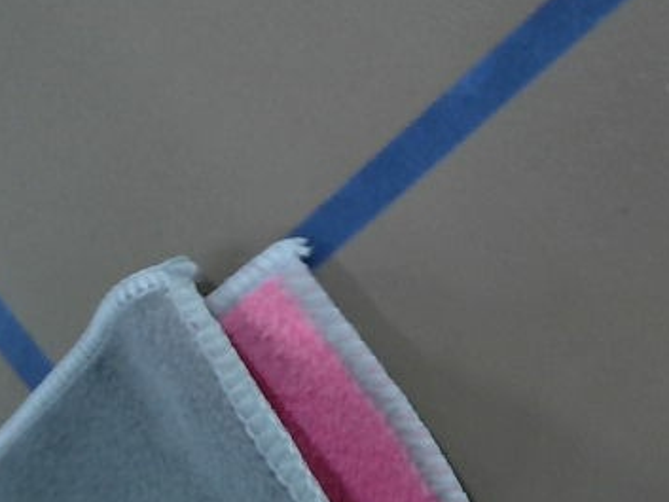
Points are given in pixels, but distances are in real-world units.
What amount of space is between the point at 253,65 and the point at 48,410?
3.75 inches

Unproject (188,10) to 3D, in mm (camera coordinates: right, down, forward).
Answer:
(-33, -54, 195)

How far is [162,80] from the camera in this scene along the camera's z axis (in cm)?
19.9

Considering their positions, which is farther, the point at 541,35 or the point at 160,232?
the point at 160,232

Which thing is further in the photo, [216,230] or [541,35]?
[216,230]

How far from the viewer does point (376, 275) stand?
0.19m

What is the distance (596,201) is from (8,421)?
15.0cm

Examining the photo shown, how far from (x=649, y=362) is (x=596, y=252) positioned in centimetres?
2.4

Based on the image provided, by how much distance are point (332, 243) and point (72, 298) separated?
0.07m

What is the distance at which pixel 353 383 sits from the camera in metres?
0.19

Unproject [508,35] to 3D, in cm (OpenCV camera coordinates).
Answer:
(3.5, -4.3, 17.6)

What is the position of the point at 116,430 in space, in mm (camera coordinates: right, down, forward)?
(-51, 42, 202)

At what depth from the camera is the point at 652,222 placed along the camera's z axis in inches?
6.80

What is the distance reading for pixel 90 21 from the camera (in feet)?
0.67

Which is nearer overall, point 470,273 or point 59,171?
point 470,273

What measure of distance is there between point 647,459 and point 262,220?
9.5 cm

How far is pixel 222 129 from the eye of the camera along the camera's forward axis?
7.73 inches

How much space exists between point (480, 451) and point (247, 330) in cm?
5.6

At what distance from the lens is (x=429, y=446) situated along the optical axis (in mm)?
187

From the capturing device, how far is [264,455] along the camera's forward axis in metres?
0.19

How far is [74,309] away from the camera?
0.21m
